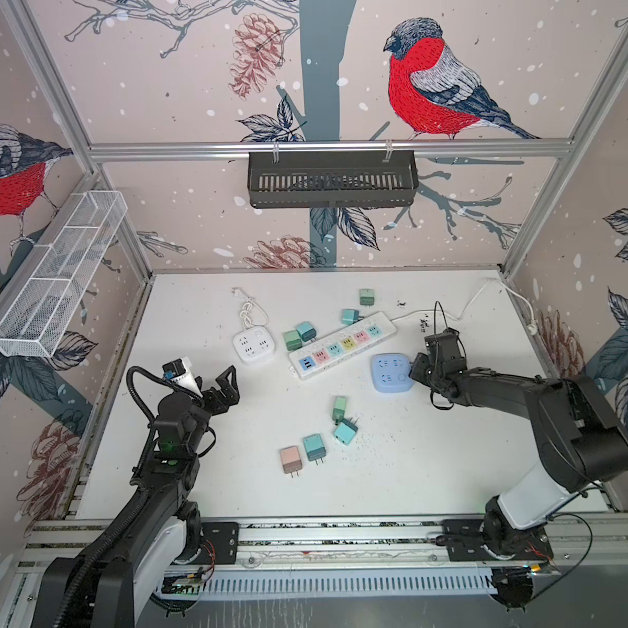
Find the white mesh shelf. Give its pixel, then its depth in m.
(23, 331), 0.701 m
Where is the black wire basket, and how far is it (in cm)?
(289, 181), 107.9 cm
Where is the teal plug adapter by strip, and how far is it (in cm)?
(348, 316), 109.0 cm
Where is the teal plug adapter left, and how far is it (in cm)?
(307, 333), 105.1 cm
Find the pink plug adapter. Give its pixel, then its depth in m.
(291, 461), 0.833 m
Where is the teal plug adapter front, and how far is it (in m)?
(316, 450), 0.846 m
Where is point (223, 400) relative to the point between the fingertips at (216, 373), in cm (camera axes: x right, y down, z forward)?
3.4, 3.9, -8.3
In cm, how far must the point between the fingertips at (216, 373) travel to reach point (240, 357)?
14.8
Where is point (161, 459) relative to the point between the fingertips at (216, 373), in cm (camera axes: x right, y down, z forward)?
-4.9, 11.2, -20.1
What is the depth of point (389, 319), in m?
1.08
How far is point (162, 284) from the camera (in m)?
1.22
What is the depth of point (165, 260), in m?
1.25
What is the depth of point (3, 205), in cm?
72.2
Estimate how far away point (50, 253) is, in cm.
78.1
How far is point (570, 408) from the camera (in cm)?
53.1
